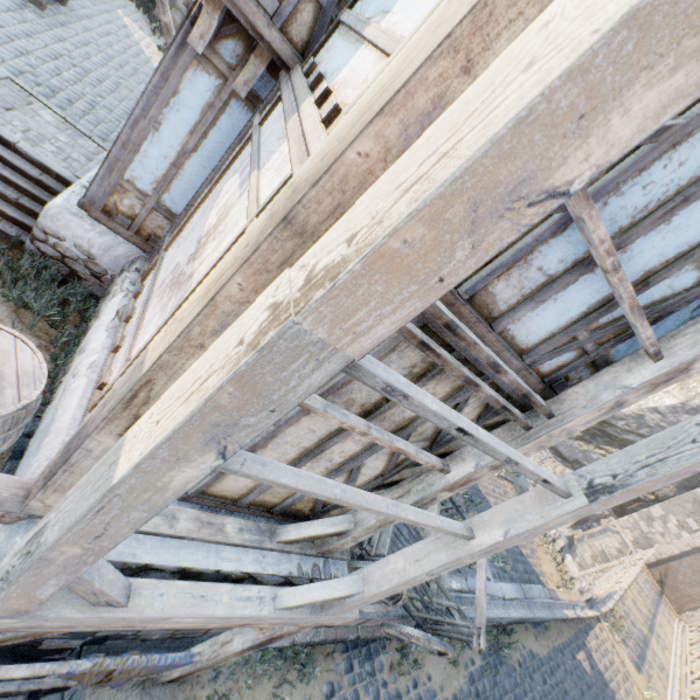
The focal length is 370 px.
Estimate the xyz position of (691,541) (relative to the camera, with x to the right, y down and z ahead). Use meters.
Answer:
(22.70, 12.75, 24.08)

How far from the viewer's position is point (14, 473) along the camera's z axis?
3555 mm

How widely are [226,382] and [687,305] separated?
3.37 meters

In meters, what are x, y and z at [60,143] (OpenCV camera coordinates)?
(-4.26, -3.04, 5.68)

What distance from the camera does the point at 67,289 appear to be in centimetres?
497

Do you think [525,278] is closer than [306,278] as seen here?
No

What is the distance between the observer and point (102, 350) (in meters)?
3.87

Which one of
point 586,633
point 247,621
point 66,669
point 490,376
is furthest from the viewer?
point 586,633

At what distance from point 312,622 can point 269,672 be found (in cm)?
327

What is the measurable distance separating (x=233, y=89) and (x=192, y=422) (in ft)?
14.0

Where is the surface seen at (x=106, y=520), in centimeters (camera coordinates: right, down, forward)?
(-106, 74, 163)

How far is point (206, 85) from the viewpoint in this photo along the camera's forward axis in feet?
13.5

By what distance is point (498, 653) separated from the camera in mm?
9023

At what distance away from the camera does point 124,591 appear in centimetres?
266

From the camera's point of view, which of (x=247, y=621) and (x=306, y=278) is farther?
(x=247, y=621)

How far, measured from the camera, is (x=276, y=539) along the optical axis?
390 cm

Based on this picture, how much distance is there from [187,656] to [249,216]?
5369 mm

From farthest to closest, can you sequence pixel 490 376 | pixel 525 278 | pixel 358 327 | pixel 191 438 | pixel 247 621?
pixel 247 621, pixel 490 376, pixel 525 278, pixel 191 438, pixel 358 327

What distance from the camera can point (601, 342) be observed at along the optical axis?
2921 millimetres

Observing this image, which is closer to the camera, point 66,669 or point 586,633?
point 66,669

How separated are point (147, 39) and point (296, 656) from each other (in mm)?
18823

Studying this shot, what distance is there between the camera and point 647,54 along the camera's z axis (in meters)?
0.70

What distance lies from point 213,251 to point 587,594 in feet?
52.9
